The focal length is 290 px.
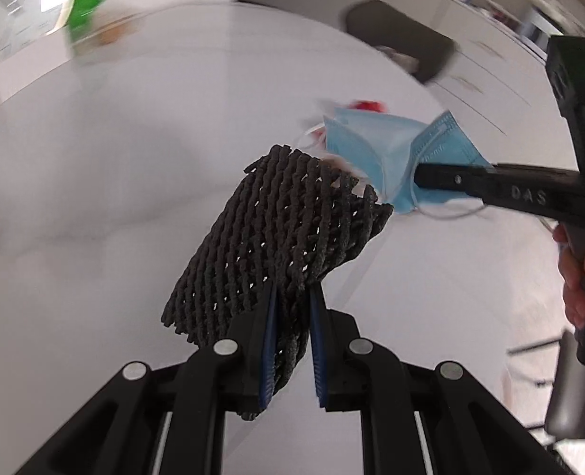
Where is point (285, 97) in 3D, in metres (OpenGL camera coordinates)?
(-0.012, 0.223, -0.430)

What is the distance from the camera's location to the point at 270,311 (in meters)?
0.096

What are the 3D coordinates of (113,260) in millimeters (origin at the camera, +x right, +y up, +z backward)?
(-176, -25, -249)

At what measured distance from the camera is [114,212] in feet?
0.900

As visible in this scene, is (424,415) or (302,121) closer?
(424,415)

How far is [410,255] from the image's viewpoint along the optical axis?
1.069 feet

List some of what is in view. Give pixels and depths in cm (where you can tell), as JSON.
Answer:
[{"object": "mask", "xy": [391, 152], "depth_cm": 19.2}, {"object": "black foam net sleeve", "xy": [277, 236]}, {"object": "white round table", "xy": [107, 199], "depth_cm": 27.9}]

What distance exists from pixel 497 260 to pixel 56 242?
571 millimetres

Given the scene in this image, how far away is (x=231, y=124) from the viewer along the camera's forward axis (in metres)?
0.373

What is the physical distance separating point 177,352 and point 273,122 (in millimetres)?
321

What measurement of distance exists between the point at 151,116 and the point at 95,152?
9.7cm

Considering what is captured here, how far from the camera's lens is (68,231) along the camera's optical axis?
0.818 feet

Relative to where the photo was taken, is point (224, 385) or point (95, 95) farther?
point (95, 95)

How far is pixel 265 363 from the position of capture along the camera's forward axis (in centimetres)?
7.6

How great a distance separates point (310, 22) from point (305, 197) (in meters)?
0.794

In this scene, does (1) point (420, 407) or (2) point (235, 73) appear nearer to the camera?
(1) point (420, 407)

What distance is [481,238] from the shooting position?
0.369 metres

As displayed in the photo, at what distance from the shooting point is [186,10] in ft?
1.936
